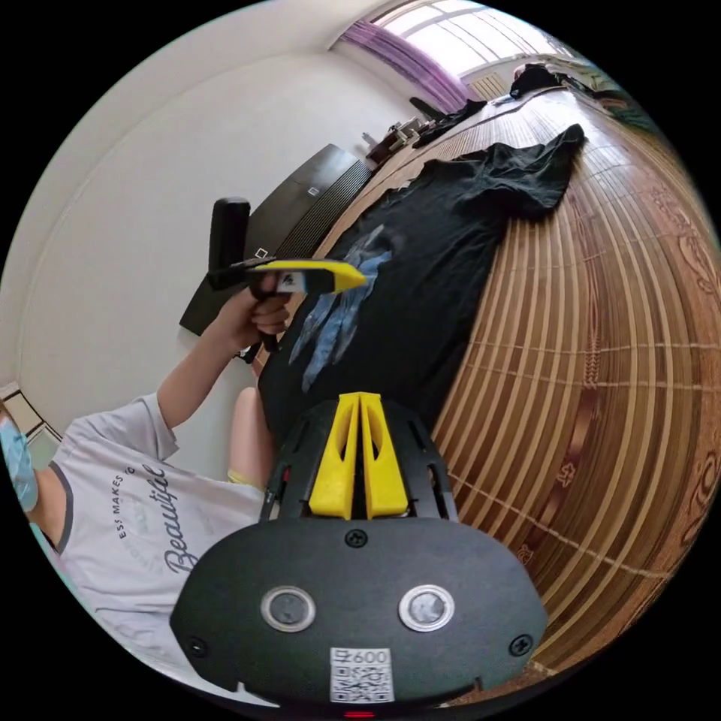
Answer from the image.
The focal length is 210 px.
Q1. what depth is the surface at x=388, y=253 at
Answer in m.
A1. Approx. 0.457 m

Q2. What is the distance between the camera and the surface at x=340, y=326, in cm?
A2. Approx. 47.1 cm

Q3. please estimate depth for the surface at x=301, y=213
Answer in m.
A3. Approx. 1.655 m

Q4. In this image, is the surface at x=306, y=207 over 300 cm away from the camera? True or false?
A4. False

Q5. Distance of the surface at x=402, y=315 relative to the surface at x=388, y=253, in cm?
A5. Approx. 24.3 cm

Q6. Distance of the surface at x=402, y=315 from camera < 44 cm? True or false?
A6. True

